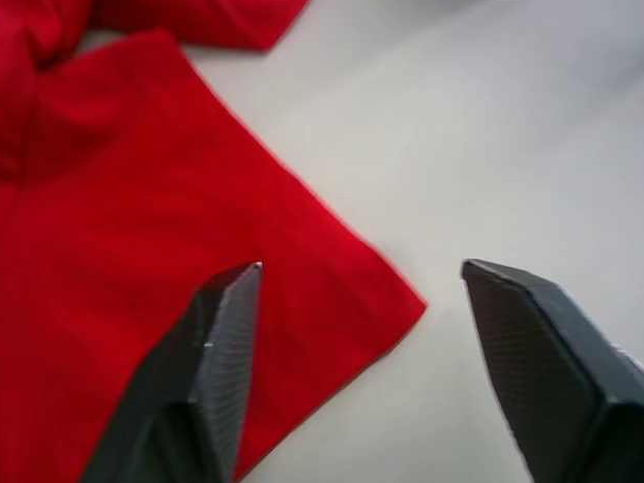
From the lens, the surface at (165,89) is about 15.6 centimetres away.
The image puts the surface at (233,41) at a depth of 16.8 centimetres.
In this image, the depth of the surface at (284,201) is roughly 12.8 centimetres.
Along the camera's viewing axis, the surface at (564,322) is 6.4 centimetres out.
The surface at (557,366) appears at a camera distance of 6.2 centimetres.
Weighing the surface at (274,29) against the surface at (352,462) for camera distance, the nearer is the surface at (352,462).
